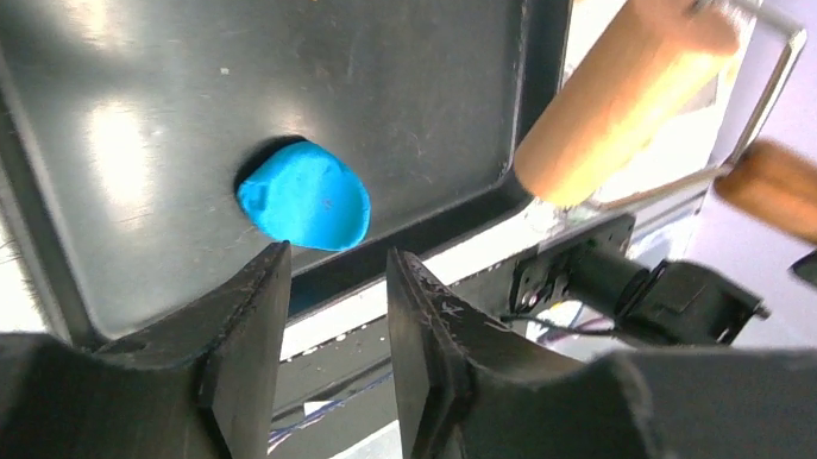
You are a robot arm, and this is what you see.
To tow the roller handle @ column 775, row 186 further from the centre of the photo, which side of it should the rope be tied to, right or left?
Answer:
right
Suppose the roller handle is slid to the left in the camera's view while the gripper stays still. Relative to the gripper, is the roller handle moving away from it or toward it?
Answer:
toward it
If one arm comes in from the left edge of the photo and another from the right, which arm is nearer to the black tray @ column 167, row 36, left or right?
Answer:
left
